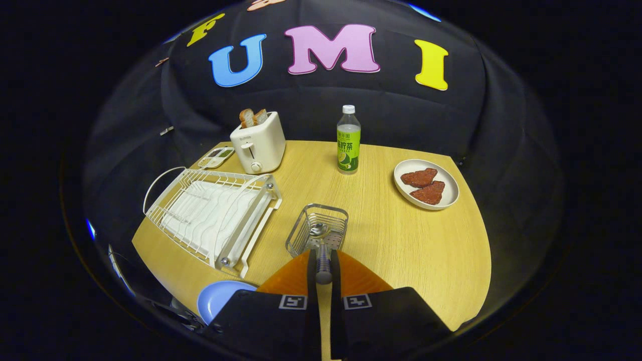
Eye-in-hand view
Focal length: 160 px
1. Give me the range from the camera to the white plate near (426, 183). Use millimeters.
Somewhere near 379 mm.
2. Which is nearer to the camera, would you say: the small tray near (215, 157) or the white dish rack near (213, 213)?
The white dish rack is in front.
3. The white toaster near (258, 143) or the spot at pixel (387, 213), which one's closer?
The spot at pixel (387, 213) is in front.
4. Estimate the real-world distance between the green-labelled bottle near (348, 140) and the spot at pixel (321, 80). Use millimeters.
Straight line: 352 mm.
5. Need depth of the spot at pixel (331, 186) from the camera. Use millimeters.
The depth is 421 mm.
